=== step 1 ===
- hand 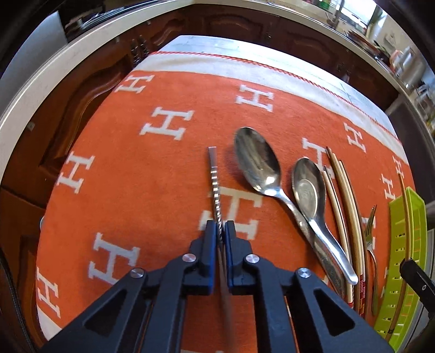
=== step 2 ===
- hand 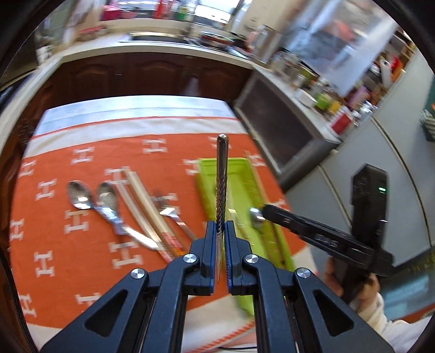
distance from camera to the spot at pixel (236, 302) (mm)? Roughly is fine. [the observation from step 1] Roughly 107 mm from the viewpoint.
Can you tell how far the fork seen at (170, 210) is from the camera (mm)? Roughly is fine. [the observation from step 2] Approximately 290 mm.
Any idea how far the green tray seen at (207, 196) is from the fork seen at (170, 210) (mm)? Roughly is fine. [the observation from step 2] Approximately 73 mm.
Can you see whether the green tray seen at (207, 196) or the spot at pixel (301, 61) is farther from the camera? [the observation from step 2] The spot at pixel (301, 61) is more distant.
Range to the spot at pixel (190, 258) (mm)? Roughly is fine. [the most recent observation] It's about 77 mm away.
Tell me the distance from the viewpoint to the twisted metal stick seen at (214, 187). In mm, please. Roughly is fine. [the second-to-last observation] It's roughly 140 mm from the lens.
